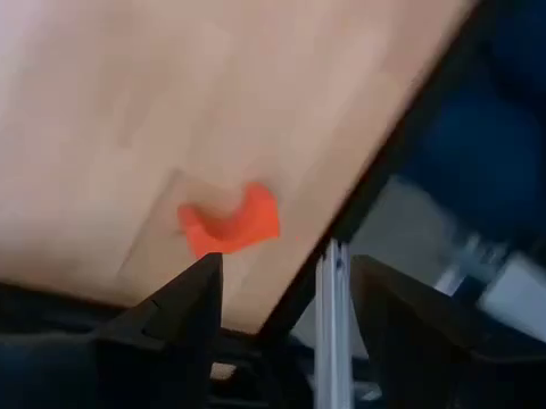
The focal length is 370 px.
The actual distance between the red arch block at <231, 222> and the black frame rail at <390, 159> is close to 141 millimeters.
Looking through the camera, the black frame rail at <390, 159> is about 308 millimeters away.
Of point <69, 318> and point <127, 323>, nearest the camera position is point <127, 323>.
From where the picture was taken, the red arch block at <231, 222> is about 268 millimeters away.
Point <69, 318> and point <360, 122> are 250 millimeters apart.
